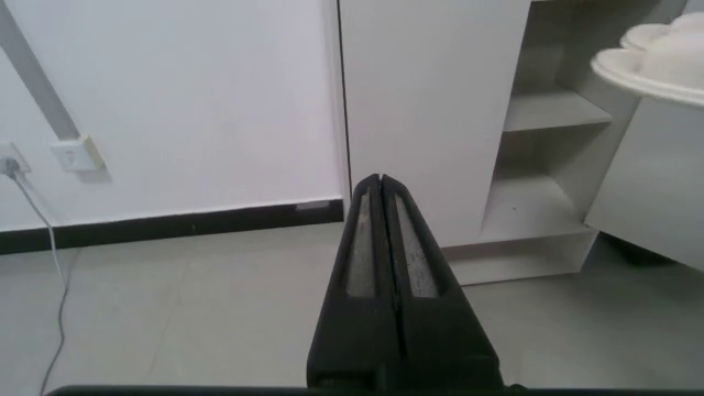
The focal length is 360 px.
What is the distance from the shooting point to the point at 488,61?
15.97 inches

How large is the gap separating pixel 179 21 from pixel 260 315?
49.7 cm

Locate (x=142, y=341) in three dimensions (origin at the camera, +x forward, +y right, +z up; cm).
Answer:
(60.4, -35.0, -23.5)

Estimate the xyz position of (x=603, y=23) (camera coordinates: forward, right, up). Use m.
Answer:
(0.519, 0.377, 0.265)

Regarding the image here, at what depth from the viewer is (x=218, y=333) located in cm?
60.9

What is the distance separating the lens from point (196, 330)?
614 millimetres

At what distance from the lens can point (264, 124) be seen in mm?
653

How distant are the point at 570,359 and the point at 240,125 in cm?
67.5

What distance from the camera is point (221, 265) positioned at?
27.95 inches

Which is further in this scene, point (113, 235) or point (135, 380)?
point (113, 235)

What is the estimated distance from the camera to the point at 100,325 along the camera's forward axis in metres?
0.630

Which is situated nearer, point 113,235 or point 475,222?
point 475,222

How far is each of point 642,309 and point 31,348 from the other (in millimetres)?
1059

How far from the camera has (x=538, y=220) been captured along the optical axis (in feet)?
2.022

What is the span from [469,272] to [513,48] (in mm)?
405

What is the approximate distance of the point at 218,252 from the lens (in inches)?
29.01

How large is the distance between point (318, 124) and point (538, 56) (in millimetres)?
409

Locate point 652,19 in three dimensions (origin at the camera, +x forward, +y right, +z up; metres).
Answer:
(0.440, 0.381, 0.230)

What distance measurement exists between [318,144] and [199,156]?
22.5 cm

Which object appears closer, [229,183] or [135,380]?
[135,380]

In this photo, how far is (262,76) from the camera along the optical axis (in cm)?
60.4
